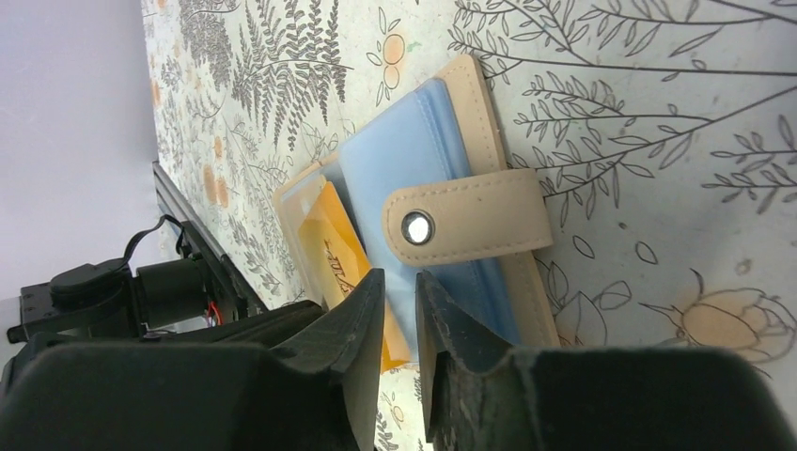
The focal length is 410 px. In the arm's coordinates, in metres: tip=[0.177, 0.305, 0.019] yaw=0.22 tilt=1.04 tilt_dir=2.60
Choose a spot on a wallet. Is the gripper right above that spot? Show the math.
Wallet: at (446, 211)
Spot straight below the gripper: (410, 277)
Offset right in the image ≈ 0.033 m
Offset up in the image ≈ 0.032 m
Image right, in the arm's axes = (cos(yaw), sin(yaw)) = (cos(0.22), sin(0.22)) = (0.976, 0.218)
Image up, in the arm's axes = (-sin(yaw), cos(yaw)) = (-0.218, 0.976)
Move = offset right × image right + offset up × image up = 0.033 × (0.976, 0.218) + 0.032 × (-0.218, 0.976) = (0.025, 0.038) m
New position = tip + move = (0.177, 0.305) + (0.025, 0.038) = (0.202, 0.343) m
Length of the move = √(0.025² + 0.038²) = 0.045 m
Lined up (within 0.02 m)? 0.045 ≥ 0.02, so no
